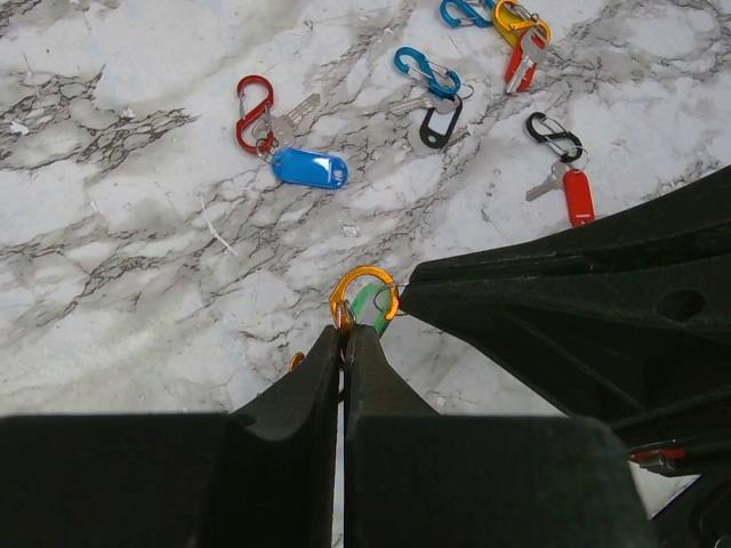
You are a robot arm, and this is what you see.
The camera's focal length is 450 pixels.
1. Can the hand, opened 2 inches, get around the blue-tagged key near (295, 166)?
Yes
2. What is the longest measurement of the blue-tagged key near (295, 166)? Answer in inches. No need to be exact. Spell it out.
Two inches
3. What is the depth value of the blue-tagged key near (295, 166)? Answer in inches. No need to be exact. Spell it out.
Eleven inches
